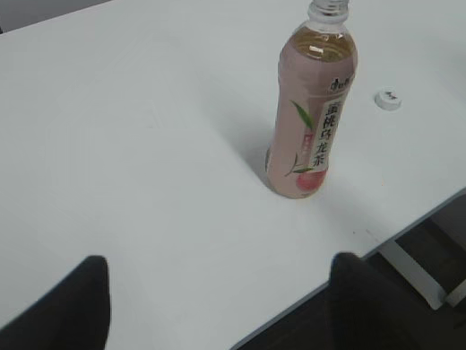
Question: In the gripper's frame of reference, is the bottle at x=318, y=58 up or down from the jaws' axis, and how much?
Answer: up by 2.5 cm

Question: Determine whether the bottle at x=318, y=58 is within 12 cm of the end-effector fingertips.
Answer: no

